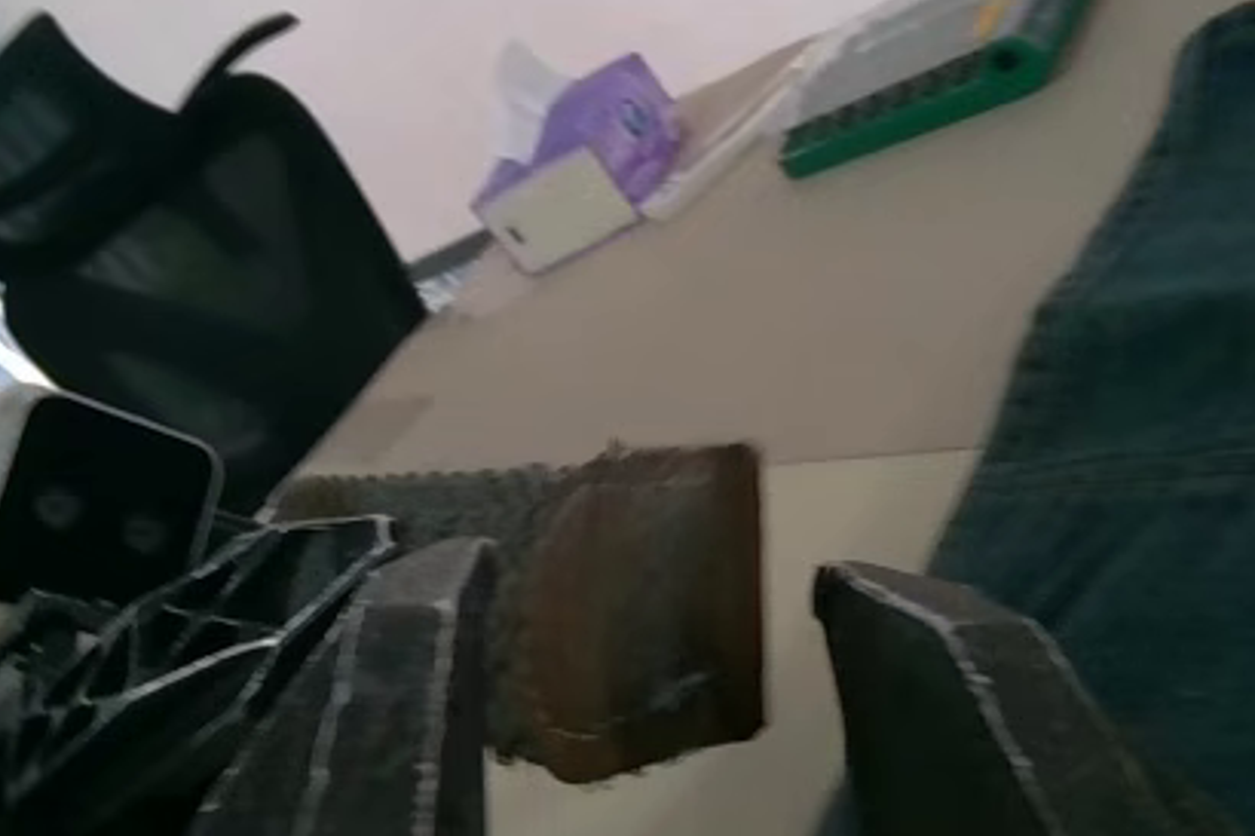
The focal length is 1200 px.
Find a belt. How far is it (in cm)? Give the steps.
Location: (632, 592)
Edges: (517, 469), (543, 768)
Span in pixels = √((543 - 517)² + (768 - 469)²) = 300 px
Actual span ≈ 3.4 cm
Distance = focal length · actual span / span in pixels = 1200 · 3.4 / 300 = 13.6 cm
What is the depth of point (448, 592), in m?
0.08
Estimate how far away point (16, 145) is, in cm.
101.4
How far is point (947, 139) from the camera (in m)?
0.52
